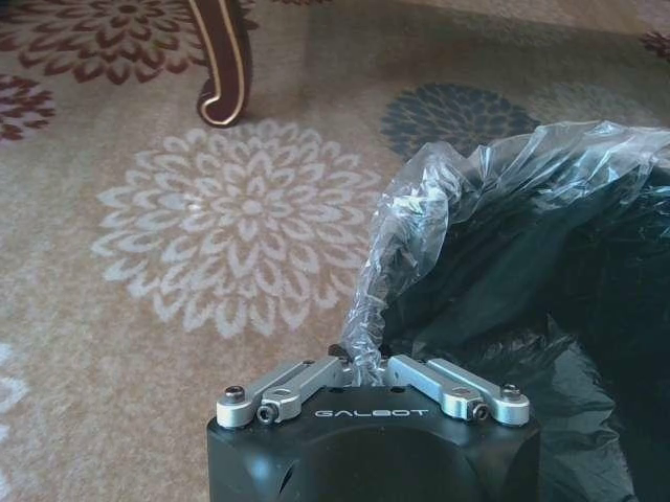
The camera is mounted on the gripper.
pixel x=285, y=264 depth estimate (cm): 61
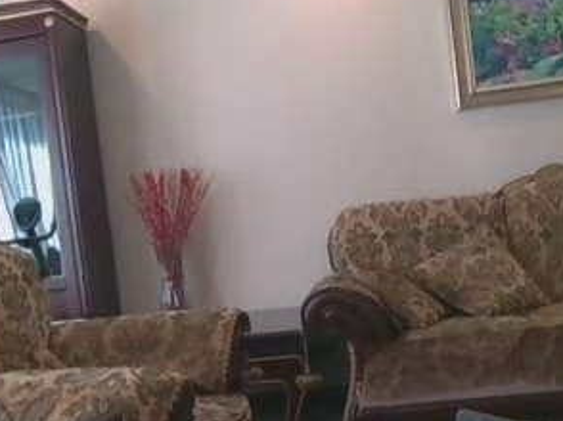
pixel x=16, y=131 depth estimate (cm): 362
